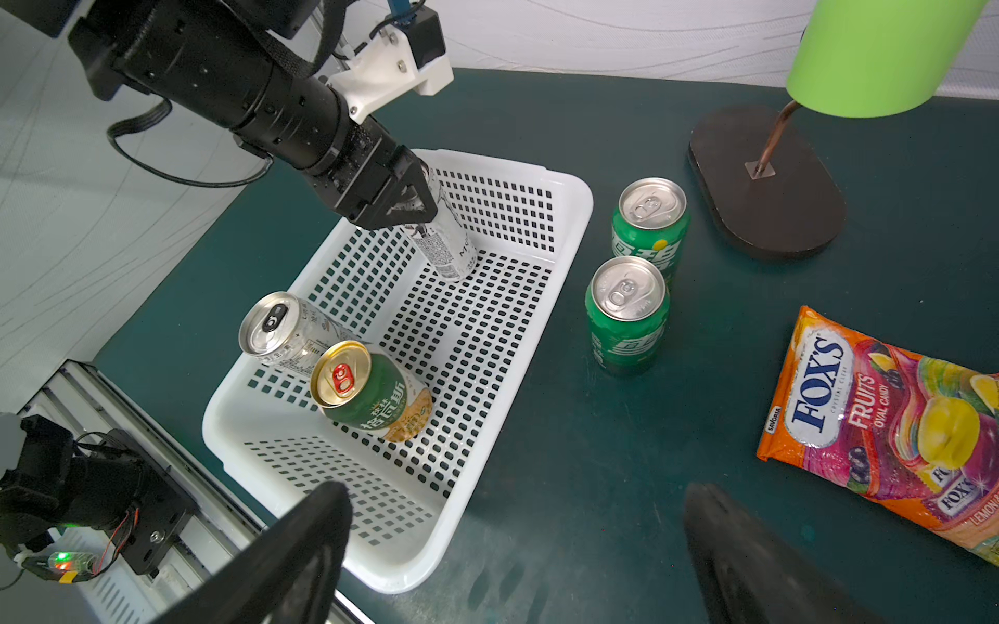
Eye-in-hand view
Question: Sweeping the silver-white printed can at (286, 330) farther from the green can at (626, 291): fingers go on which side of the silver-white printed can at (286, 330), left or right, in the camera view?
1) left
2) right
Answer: 2

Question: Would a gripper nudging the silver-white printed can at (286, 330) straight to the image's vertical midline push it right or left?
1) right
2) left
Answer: 1

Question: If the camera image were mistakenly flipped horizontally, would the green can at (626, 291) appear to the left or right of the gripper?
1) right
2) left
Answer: 2

